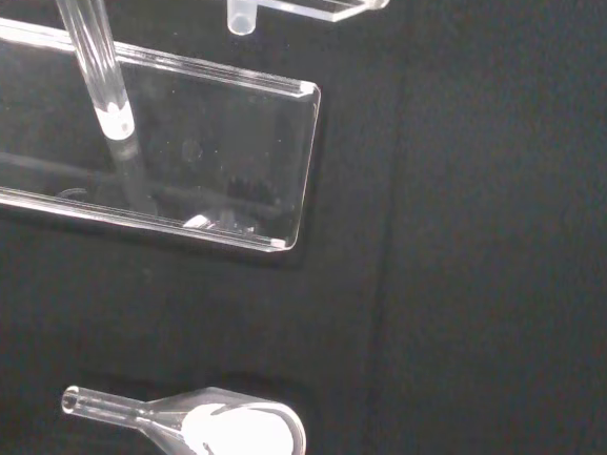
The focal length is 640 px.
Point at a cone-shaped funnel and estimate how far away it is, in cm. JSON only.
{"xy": [208, 420], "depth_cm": 27.7}
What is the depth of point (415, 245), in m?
0.34
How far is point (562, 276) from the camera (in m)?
0.34
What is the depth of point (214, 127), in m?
0.34
